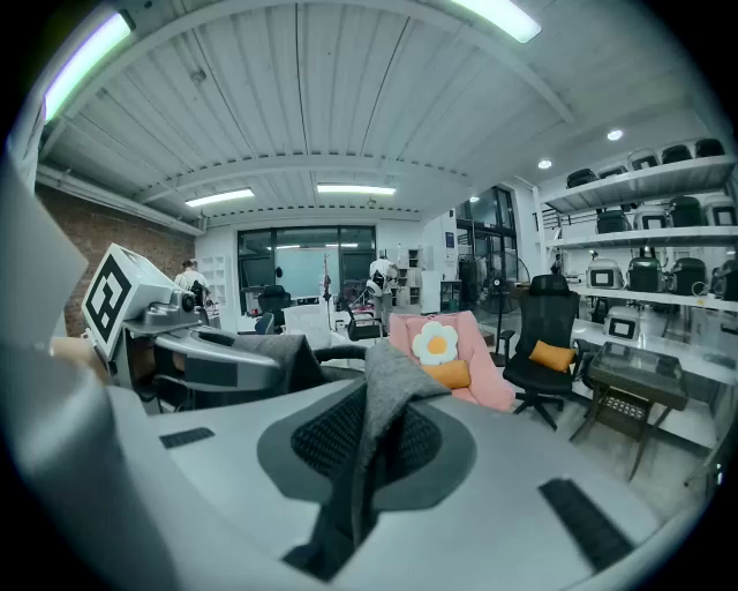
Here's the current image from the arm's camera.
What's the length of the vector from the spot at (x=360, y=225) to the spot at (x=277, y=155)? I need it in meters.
2.76 m.

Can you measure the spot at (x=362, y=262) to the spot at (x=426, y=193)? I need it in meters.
2.26 m.

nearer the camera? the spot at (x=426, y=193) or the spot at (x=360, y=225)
The spot at (x=426, y=193).

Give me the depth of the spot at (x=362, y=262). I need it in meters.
4.51 m.

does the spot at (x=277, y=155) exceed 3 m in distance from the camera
Nope.

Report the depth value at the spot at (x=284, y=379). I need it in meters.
0.13 m.

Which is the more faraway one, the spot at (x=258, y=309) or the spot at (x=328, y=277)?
The spot at (x=258, y=309).

